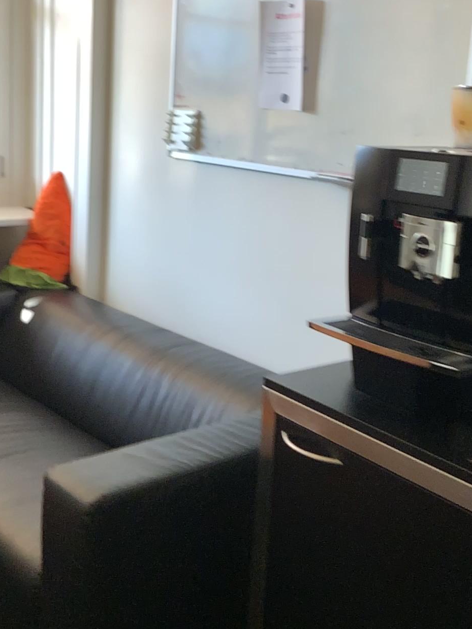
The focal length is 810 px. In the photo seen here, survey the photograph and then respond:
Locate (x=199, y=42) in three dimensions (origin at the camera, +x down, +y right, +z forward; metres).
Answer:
(-0.86, -0.12, 2.52)

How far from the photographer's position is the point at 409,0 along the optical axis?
1863 millimetres

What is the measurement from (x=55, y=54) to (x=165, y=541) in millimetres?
2310

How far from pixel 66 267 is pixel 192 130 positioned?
0.93m

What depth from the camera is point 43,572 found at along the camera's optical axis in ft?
5.68

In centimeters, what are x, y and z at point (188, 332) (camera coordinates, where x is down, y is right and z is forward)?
(6, -16, 277)

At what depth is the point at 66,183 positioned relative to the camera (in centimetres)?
325

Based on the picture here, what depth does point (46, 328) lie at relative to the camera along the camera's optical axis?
9.45 feet

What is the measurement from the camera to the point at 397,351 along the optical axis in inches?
55.1

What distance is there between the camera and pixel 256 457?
5.43 feet

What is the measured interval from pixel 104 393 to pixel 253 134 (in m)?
0.92

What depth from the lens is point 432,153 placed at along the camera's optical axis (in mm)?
1374

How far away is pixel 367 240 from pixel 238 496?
0.68 metres

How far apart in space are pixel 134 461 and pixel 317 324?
52 cm

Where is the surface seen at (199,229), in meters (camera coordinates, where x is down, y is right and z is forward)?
(-0.28, -0.12, 2.64)

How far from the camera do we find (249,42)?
2.33m

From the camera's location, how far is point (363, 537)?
1397 mm
